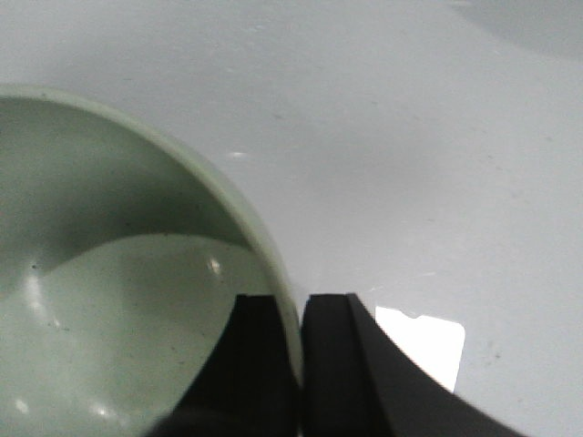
Measured from the camera, the surface at (410, 46) is 21.1 cm away.
The distance between the lens and the surface at (318, 45) is 21.5 cm.
Out of the surface at (151, 418) and the surface at (313, 188), closest to the camera is the surface at (151, 418).
The surface at (218, 113) sits 22.1 cm from the camera.
From where the picture was taken, the surface at (536, 280) is about 21.2 cm away.
Looking through the camera, the surface at (516, 235) is about 21.2 cm away.
